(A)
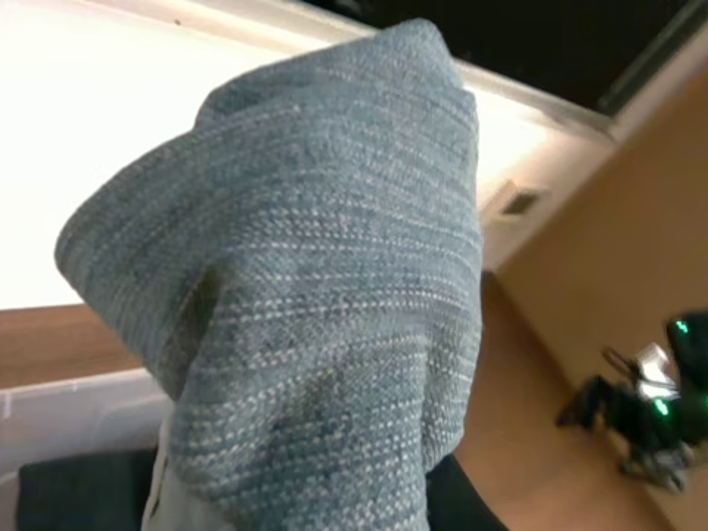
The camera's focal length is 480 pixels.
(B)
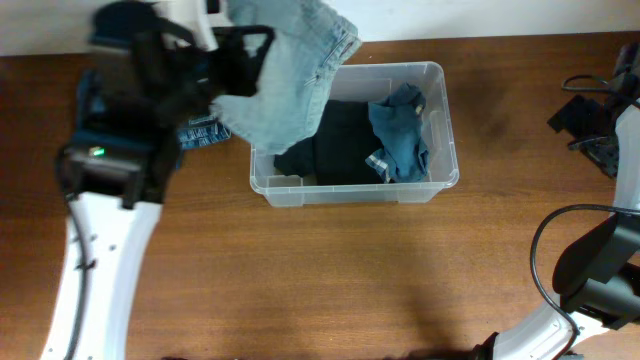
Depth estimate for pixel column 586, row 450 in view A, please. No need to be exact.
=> 83 cm
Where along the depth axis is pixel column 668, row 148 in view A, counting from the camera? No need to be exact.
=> 81 cm
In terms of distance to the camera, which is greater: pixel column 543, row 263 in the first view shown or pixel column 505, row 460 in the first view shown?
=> Pixel column 543, row 263 in the first view shown
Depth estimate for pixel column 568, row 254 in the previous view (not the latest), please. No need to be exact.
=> 95 cm
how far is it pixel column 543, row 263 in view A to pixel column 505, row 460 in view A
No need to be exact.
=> 44 cm
